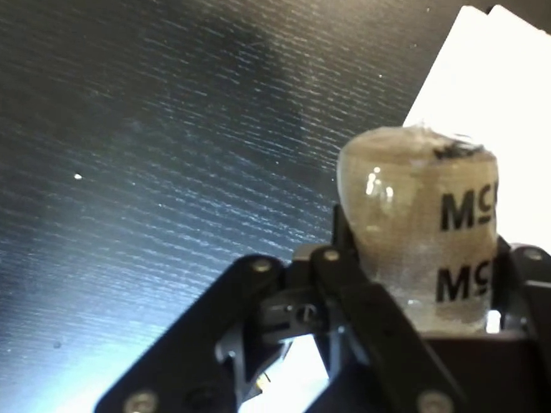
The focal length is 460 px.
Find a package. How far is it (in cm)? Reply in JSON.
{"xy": [409, 233], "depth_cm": 13.1}
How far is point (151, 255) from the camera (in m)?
0.288
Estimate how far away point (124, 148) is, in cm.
25.4
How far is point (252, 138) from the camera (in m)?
0.265
